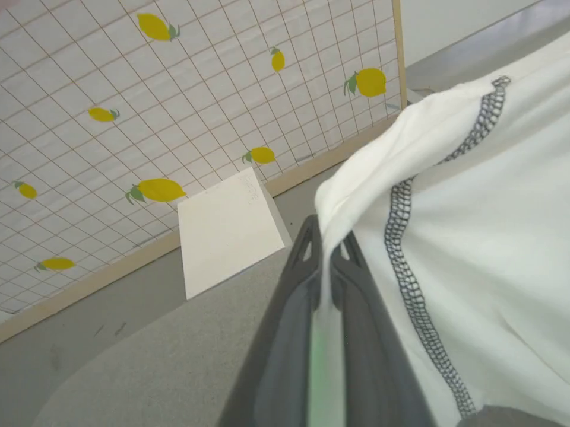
From the viewpoint of this photo, the lemon-print grid panel at [114, 119] is 609 millimeters away.
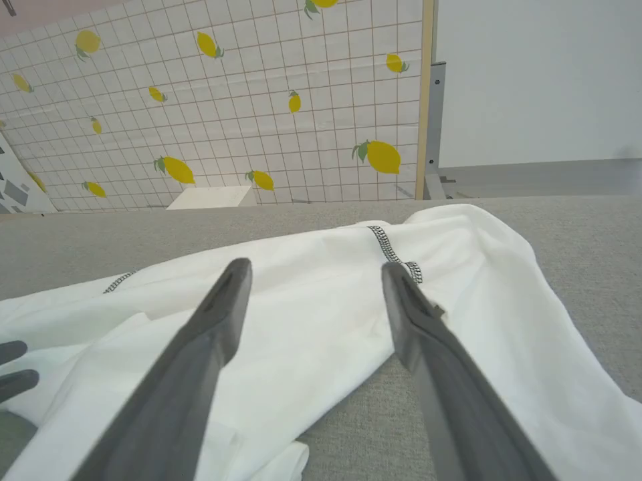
From the viewpoint of this photo, the garment at [311, 321] is 217 millimeters away.
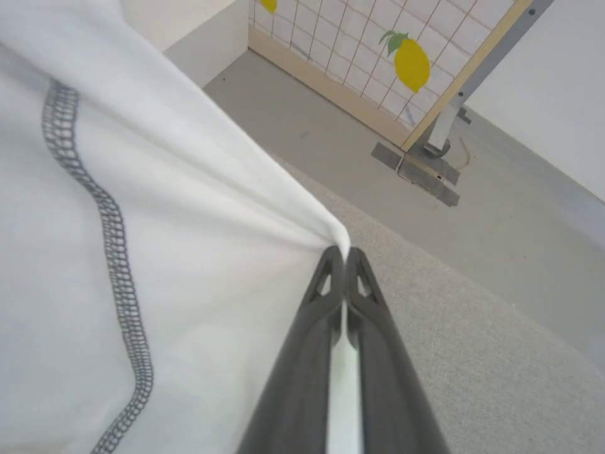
From the viewpoint of this photo, the garment at [24, 252] is 149 millimeters away.
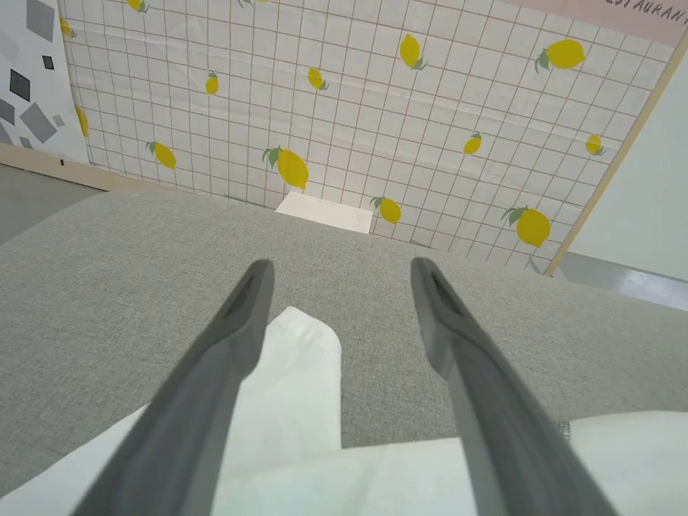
From the viewpoint of this photo, the point at [31, 31] is 752 millimeters away.
